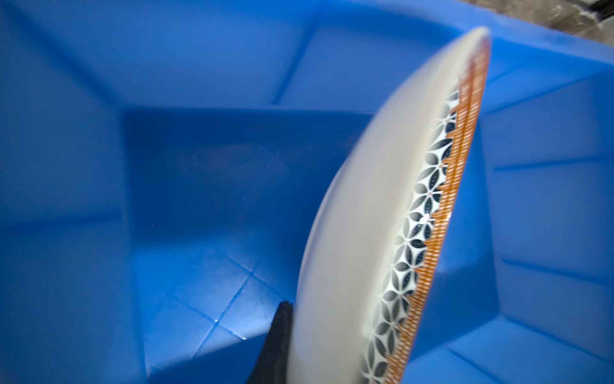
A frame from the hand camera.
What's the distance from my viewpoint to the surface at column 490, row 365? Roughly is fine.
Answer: It's 7 inches away.
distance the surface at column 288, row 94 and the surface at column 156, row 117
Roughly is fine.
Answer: Roughly 3 inches.
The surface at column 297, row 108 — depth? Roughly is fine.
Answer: 6 inches or so.
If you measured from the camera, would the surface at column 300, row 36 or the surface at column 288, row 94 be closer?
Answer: The surface at column 300, row 36, by the look of it.
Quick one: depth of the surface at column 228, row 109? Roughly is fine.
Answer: Its depth is about 6 inches.
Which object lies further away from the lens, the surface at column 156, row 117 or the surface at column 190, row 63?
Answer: The surface at column 156, row 117 lies farther out.
